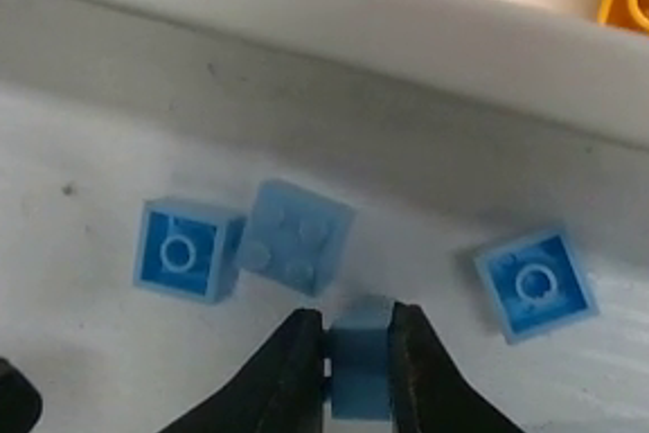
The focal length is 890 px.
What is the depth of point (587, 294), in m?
0.142
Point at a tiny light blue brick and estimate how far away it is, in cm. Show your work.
Location: (188, 235)
Endpoints: (182, 297), (197, 201)
Size in pixels = sqrt((197 - 182)^2 + (297 - 201)^2) = 97 px
Real size ≈ 1.7 cm
Depth = focal length * real size / size in pixels = 890 * 1.7 / 97 = 15.6 cm
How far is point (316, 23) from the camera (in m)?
0.061
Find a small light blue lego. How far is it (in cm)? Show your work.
Location: (532, 276)
Endpoints: (518, 237), (551, 328)
Size in pixels = sqrt((551 - 518)^2 + (328 - 237)^2) = 97 px
Real size ≈ 1.6 cm
Depth = focal length * real size / size in pixels = 890 * 1.6 / 97 = 14.7 cm
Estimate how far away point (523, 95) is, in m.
0.059
